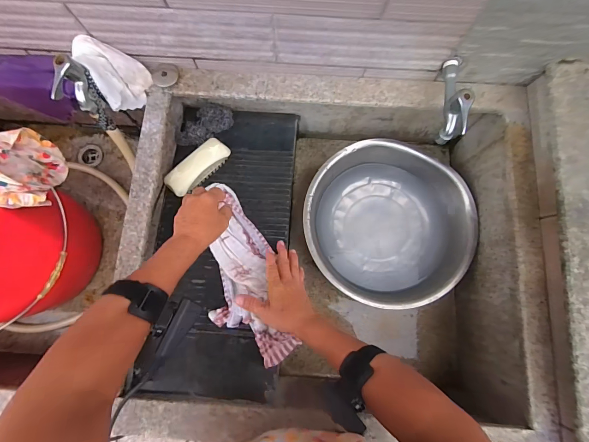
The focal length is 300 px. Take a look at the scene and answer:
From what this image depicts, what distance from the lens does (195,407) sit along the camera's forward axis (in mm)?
444

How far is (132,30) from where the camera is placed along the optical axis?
1.563 feet

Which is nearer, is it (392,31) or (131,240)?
(392,31)

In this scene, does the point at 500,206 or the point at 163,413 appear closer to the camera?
the point at 163,413

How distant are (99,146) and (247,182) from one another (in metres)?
0.430

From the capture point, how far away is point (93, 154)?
757mm

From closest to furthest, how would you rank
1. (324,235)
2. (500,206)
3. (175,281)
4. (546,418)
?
(175,281) → (546,418) → (500,206) → (324,235)

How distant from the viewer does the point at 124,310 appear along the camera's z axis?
31.3 cm

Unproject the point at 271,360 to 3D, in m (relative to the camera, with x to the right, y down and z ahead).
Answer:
(-0.036, 0.221, 0.483)

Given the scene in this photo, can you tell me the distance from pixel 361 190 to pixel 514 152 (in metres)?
0.293

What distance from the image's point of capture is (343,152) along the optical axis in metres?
0.630

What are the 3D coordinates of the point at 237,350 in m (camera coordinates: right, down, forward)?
(-0.094, 0.213, 0.502)

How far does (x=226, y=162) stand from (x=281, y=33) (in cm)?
25.0

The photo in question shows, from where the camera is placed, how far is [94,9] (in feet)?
1.449

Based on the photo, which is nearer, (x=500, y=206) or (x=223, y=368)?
(x=223, y=368)

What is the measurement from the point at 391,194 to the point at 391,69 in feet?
0.901

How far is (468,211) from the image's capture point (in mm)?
619

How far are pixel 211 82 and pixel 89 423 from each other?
1.671 feet

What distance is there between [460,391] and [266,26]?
2.445 feet

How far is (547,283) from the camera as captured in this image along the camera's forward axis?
18.48 inches

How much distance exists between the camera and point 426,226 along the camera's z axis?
2.200 ft

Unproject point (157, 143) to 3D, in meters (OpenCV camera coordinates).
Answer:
(-0.237, -0.134, 0.527)

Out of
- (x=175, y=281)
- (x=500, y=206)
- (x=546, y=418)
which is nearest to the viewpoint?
(x=175, y=281)
